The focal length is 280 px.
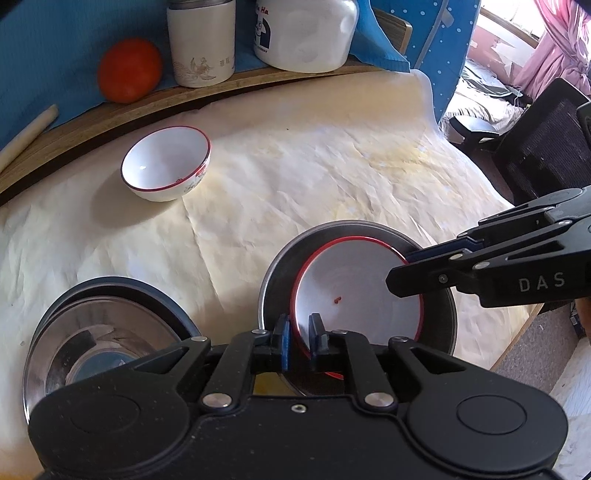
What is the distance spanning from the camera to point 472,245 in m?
0.139

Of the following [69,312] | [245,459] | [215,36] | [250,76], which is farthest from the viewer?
[250,76]

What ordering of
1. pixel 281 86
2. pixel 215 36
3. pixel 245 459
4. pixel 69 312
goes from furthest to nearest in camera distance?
pixel 281 86, pixel 215 36, pixel 69 312, pixel 245 459

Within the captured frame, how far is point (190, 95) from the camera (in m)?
0.233

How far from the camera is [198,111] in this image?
279 millimetres

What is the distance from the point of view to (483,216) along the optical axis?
27.2 cm

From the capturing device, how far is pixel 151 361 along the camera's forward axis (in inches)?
2.93

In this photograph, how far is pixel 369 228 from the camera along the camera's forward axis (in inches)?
7.05

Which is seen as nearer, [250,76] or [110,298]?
[110,298]

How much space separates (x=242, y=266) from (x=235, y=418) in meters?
0.166

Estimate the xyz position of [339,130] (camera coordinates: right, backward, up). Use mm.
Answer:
(50, -311, 152)

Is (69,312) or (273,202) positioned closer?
(69,312)

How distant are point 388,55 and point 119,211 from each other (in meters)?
0.363

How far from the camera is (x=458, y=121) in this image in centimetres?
57.4

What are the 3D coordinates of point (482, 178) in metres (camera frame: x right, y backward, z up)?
(0.249, -0.302, 0.102)

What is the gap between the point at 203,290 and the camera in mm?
200

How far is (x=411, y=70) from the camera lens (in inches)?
11.52

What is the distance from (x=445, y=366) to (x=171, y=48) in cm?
31.9

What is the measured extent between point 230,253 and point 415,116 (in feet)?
1.017

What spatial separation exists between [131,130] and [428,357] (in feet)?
1.119

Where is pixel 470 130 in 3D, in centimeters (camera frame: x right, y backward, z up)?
(44.7, -56.0, 32.2)

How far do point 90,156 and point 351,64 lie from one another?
1.106 feet

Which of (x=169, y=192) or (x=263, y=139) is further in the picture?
(x=263, y=139)
